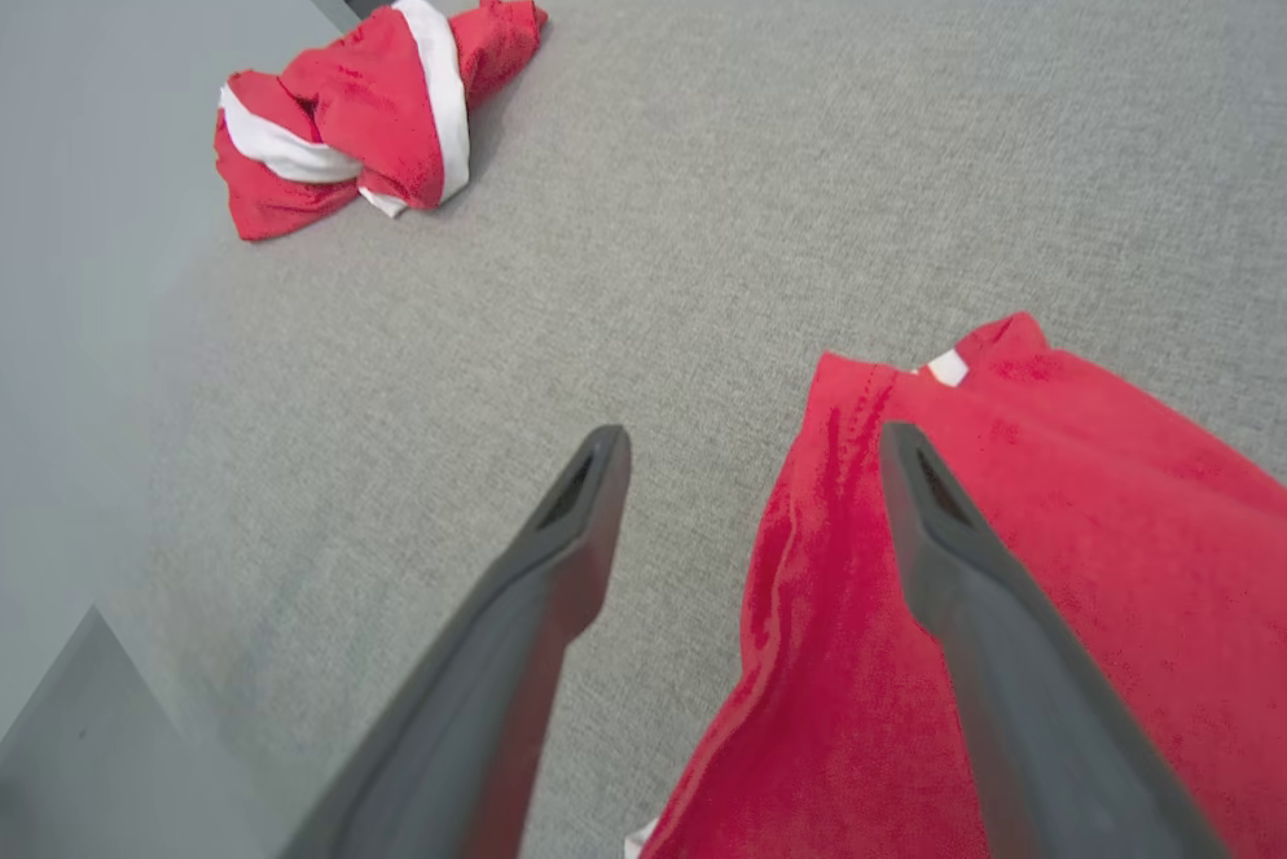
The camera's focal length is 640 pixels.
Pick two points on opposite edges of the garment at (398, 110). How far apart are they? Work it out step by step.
Real size: about 19.9 cm
Endpoints: (230, 189), (537, 46)
Apparent size = sqrt((537 - 230)^2 + (189 - 46)^2) = 339 px
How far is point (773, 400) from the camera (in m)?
0.205
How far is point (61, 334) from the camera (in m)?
0.597
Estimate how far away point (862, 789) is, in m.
0.122
